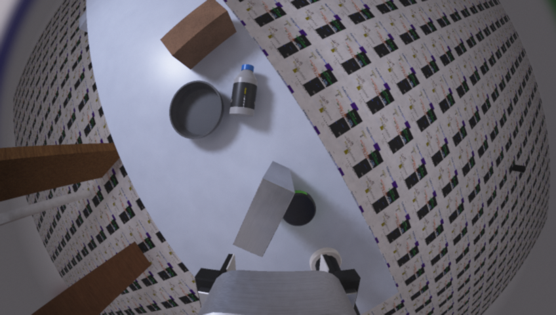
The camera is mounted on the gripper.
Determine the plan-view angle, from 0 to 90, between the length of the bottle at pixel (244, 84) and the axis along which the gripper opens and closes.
approximately 84 deg

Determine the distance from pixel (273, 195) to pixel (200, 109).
approximately 34.7 centimeters

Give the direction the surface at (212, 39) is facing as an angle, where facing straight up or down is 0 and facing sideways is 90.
approximately 90 deg

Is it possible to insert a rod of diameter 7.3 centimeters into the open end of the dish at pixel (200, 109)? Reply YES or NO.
YES

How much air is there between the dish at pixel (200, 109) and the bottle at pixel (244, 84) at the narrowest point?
approximately 1.7 centimeters

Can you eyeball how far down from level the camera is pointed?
approximately 86 deg

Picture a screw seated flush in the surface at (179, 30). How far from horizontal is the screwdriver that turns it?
approximately 90 deg

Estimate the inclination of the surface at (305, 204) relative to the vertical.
approximately 90 deg

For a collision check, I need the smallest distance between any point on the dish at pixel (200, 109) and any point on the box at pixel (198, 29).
approximately 5.5 centimeters

